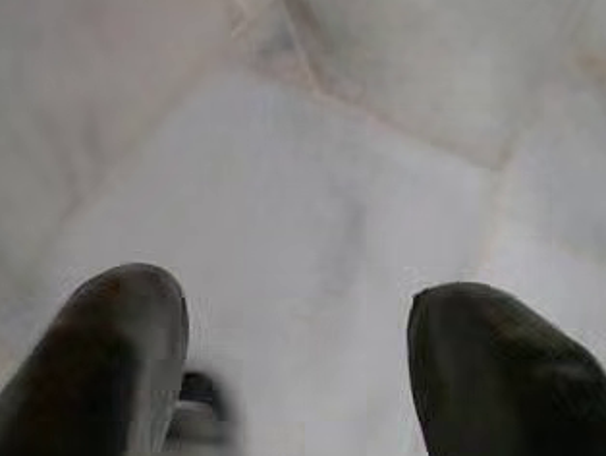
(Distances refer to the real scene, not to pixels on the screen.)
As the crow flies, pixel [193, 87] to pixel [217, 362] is 230 millimeters.
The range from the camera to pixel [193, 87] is 648 millimeters.
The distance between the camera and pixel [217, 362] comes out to 638 millimeters.
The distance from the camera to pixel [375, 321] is 658 millimeters.
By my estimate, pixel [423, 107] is 675 millimeters from the camera.
